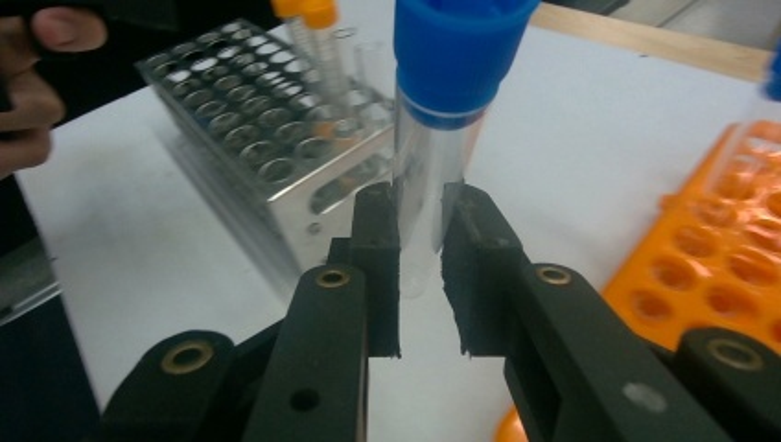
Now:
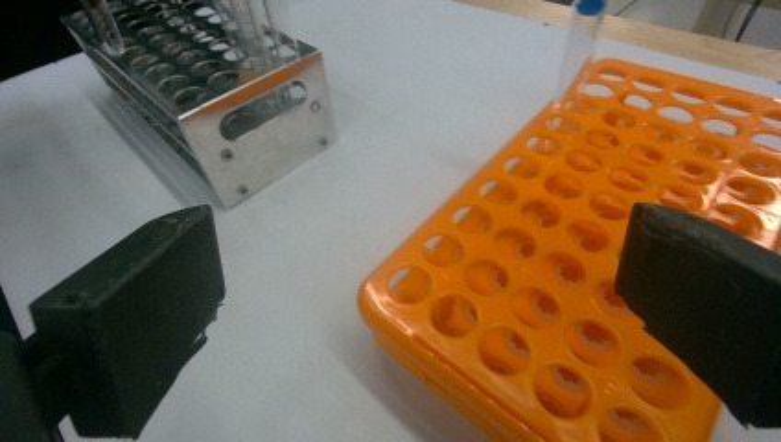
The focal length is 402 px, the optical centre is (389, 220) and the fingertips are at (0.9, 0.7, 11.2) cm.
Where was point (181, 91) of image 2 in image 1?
[268, 163]
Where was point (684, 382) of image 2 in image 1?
out of view
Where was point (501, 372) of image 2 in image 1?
out of view
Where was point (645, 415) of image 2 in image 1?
out of view
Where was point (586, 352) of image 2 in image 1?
out of view
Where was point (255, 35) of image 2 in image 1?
[340, 90]
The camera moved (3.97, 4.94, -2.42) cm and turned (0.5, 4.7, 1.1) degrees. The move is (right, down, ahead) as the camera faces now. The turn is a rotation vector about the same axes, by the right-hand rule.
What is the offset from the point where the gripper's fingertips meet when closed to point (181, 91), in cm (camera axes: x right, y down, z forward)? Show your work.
In image 1: (268, 163)
Lens distortion: small
Without the rotation = (268, 163) rotated by (-0.5, -4.7, -1.1) degrees = (230, 168)
Disparity in y = 168 - 91 = 77 px
Pixels from centre = 168 - 220 = -52 px
Depth = (focal length × move down - pixels from centre × move ahead) / disparity = (402 × 4.94 - (-52) × (-2.42)) / 77 = (1985.88 - 125.84) / 77 = 1860.04 / 77 = 24.2 cm
Right of the camera ≈ -12.7 cm
Down from the camera ≈ -7.9 cm
From the fingertips = (right, down, depth) - fingertips = (-12.7, -7.9, 24.2) - (0.9, 0.7, 11.2) = (-13.6, -8.6, 13.0) cm
If I closed now, would that point be between the fingertips? no
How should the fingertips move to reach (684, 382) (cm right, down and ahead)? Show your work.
In image 1: out of view, so can't triangulate
Depth by eye ≈ 13.2 cm
Right of the camera = (x - centre x) × depth / focal length = (684 - 389) × 13.2 / 402 = 9.7 cm
Down from the camera = (y - centre y) × depth / focal length = (382 - 220) × 13.2 / 402 = 5.3 cm
From the fingertips = (right, down, depth) - fingertips = (9.7, 5.3, 13.2) - (0.9, 0.7, 11.2) = (8.8, 4.6, 2.0) cm
If I closed now, would that point be between the fingertips? no
